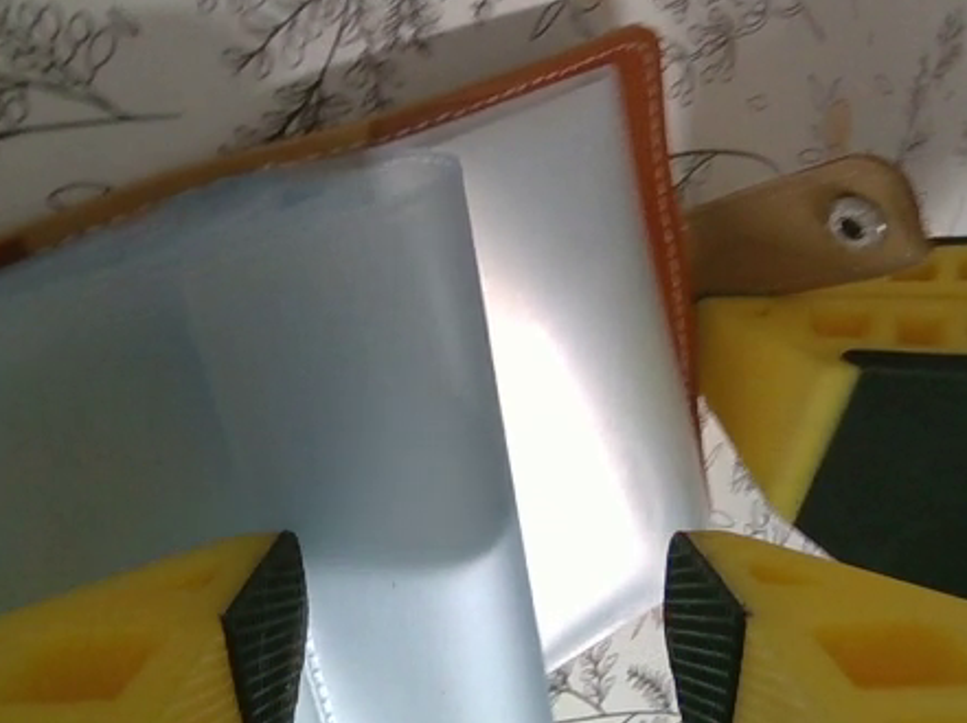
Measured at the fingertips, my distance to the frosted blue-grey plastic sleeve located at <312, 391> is 2.8 centimetres.
